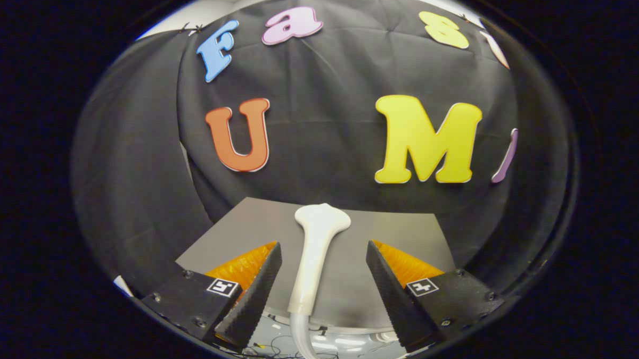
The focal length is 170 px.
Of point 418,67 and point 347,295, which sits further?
point 418,67

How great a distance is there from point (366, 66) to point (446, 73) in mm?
265

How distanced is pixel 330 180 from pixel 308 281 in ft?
1.333

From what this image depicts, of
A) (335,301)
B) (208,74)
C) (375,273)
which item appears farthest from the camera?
(208,74)

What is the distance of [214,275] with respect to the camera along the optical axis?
0.079 metres

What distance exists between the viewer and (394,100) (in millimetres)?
395

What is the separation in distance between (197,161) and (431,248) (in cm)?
82.8

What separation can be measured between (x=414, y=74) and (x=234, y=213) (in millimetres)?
651

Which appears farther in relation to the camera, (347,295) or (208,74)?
(208,74)

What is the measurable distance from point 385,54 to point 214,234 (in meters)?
0.685

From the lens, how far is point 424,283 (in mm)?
64

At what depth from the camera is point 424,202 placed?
19.68 inches

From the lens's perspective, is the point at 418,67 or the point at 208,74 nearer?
the point at 418,67

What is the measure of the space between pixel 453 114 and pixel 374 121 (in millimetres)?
256

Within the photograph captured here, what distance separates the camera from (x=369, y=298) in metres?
0.163

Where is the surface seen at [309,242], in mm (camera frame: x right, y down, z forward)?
(-16, 110, 243)

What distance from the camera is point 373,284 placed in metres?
0.186

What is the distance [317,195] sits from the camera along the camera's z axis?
58.6cm

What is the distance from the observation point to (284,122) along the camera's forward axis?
0.496 meters

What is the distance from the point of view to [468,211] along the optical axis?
1.478ft

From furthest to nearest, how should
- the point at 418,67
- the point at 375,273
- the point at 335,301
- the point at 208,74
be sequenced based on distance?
the point at 208,74, the point at 418,67, the point at 335,301, the point at 375,273

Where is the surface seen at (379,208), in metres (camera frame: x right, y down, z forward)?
(0.204, 0.116, 0.557)

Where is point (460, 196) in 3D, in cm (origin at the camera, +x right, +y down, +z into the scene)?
(48.9, 7.1, 44.5)
